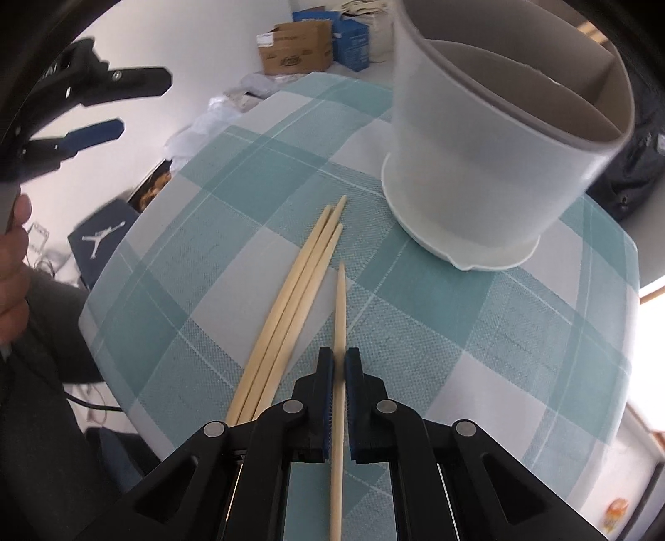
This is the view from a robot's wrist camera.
Q: the depth at the point at (422, 356)?
A: 12.3 cm
Q: How do the point at (214, 303) and the point at (264, 165) compare, which is closer to the camera?
A: The point at (214, 303)
Q: is the point at (179, 206) behind the point at (527, 265) depth-wise
Answer yes or no.
A: Yes
Q: distance from camera to the point at (387, 482)?
A: 10.1 cm
Q: camera to the point at (167, 447) distance pls
A: 10.9 cm
